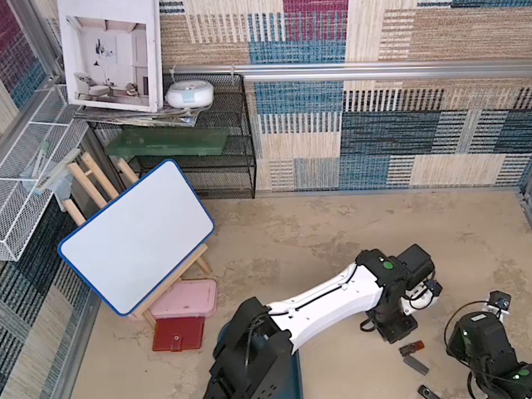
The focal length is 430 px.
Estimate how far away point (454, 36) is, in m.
0.93
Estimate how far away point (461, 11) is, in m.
0.88
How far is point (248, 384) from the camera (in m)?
0.55
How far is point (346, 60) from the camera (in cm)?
96.2
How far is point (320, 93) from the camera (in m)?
1.03
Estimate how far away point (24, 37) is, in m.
0.86
